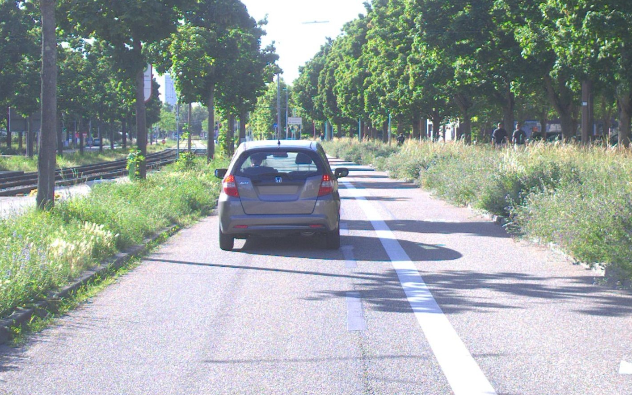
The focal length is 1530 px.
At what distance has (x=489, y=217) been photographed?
28.2 m

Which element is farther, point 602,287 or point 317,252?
point 317,252

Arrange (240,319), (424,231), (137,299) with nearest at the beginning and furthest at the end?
(240,319) → (137,299) → (424,231)

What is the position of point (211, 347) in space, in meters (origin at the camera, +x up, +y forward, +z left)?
(-1.13, 11.65, 0.79)

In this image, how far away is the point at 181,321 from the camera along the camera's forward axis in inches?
523

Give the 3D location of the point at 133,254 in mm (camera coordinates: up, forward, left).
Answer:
(-704, 19294, 2284)

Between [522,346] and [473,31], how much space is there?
5282cm

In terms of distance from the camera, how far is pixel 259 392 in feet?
31.4

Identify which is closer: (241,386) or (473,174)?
(241,386)

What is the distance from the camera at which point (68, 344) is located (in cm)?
1182

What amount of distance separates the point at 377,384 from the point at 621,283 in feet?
22.2

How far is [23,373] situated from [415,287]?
608 cm

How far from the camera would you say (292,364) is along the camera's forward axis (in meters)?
10.7

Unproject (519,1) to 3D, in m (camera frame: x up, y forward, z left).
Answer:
(7.10, 55.66, -7.43)

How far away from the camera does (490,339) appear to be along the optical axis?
11.6m

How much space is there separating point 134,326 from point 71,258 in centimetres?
385

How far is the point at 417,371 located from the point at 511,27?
59.5 metres

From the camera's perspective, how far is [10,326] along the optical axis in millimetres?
12129

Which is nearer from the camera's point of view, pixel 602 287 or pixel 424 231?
pixel 602 287

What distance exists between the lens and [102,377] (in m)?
10.3

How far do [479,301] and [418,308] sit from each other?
74 centimetres

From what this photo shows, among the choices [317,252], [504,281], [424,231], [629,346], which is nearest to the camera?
[629,346]

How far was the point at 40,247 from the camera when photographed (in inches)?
587
